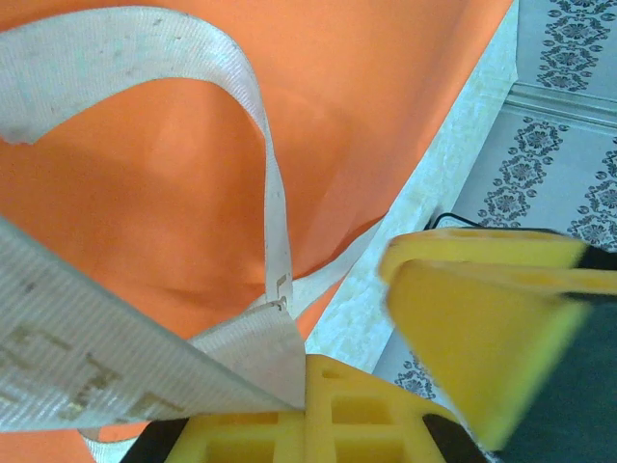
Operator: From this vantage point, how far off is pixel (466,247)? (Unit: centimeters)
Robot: 12.3 centimeters
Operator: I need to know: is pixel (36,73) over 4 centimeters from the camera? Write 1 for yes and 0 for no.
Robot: 1
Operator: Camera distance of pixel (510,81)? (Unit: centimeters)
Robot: 61.6 centimeters
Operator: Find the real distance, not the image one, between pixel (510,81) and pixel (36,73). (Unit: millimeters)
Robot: 700 millimeters
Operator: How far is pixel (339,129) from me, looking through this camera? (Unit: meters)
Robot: 0.163 meters
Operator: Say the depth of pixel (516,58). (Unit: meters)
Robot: 0.584 meters
